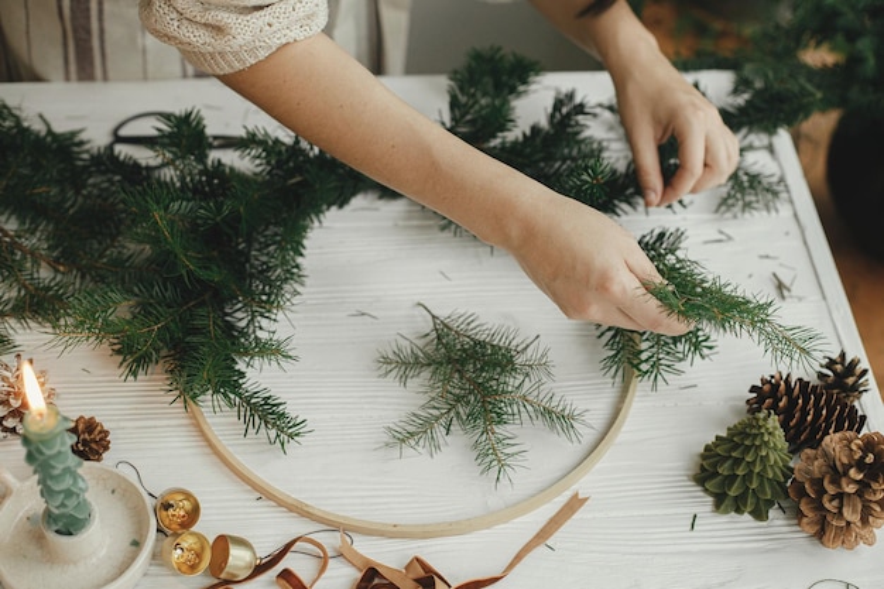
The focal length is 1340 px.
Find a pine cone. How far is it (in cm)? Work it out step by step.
Pixel: (804, 410)
Opposite edges: (749, 391), (862, 428)
Span in pixels = √((862 − 749)² + (428 − 391)²) = 119 px
True span ≈ 8.0 cm
Depth = focal length × true span / span in pixels = 1340 × 8.0 / 119 = 90.1 cm
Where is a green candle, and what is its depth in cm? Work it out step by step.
Pixel: (54, 462)
Opposite edges: (26, 363), (75, 534)
Span in pixels = √((75 − 26)² + (534 − 363)²) = 178 px
True span ≈ 9.7 cm
Depth = focal length × true span / span in pixels = 1340 × 9.7 / 178 = 73.0 cm
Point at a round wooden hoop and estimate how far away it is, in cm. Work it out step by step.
Pixel: (421, 527)
Opposite edges: (243, 480), (603, 455)
Span in pixels = √((603 − 243)² + (480 − 455)²) = 361 px
True span ≈ 23.2 cm
Depth = focal length × true span / span in pixels = 1340 × 23.2 / 361 = 86.1 cm
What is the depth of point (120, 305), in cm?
91.3
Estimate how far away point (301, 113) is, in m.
0.88
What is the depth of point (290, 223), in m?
0.96
